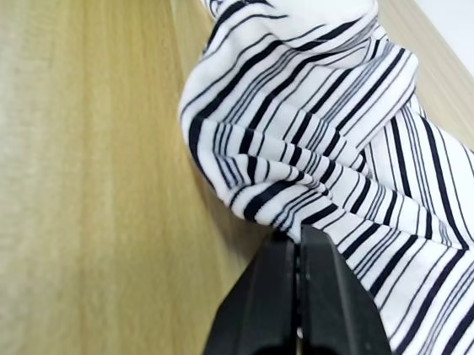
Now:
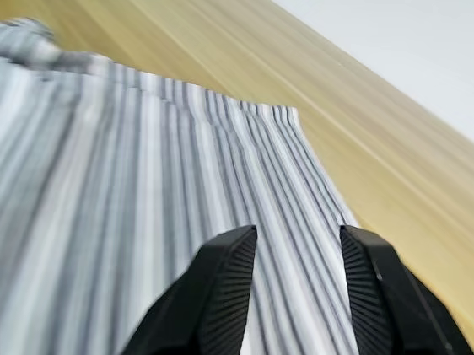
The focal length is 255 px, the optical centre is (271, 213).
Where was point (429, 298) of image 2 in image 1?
on the gripper
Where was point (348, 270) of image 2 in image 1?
on the gripper
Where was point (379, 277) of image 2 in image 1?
on the gripper
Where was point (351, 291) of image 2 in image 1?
on the gripper
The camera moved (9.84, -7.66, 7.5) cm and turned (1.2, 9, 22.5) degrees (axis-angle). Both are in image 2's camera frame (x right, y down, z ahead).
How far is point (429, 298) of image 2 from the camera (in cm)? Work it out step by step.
Match in image 1: it moves with the camera, so can't triangulate
Depth by eye ~ 6.1 cm
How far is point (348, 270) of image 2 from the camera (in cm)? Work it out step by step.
Match in image 1: it moves with the camera, so can't triangulate
Depth by eye ~ 9.0 cm
